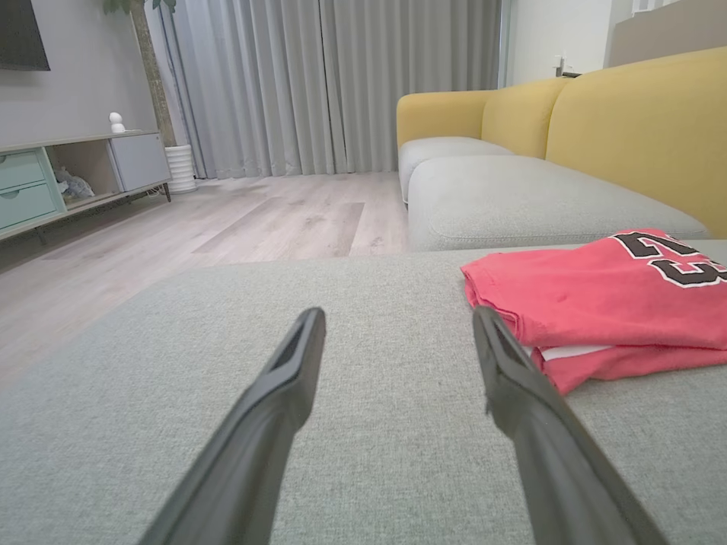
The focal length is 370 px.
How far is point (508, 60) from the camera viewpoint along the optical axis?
297.1cm

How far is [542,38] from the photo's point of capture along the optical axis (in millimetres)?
2282

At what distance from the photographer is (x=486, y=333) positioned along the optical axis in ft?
0.299

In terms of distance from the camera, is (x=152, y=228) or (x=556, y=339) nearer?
(x=556, y=339)

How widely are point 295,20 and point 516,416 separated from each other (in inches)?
156.09

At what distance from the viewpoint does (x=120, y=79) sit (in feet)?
9.406

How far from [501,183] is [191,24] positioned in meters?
3.657

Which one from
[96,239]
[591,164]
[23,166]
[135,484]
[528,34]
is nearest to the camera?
[135,484]

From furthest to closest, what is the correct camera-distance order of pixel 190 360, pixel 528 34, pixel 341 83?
pixel 341 83, pixel 528 34, pixel 190 360

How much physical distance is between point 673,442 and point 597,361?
0.057 meters

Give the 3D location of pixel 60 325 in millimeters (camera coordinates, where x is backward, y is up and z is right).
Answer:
(-1186, -164, -930)

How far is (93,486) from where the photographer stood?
0.201m

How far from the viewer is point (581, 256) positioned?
0.992ft

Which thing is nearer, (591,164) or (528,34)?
(591,164)

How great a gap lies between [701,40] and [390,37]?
2.726 meters

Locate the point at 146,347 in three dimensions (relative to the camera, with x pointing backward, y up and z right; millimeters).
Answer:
(-324, -64, -183)

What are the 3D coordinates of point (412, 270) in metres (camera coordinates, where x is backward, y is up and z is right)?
(-0.414, 0.002, 0.056)

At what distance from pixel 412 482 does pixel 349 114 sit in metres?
3.731

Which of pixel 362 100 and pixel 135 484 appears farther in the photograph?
pixel 362 100

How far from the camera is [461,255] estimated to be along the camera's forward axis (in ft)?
1.491

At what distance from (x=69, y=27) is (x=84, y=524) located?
10.686 ft

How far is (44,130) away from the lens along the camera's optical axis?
2.226m

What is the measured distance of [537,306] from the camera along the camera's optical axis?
0.843ft
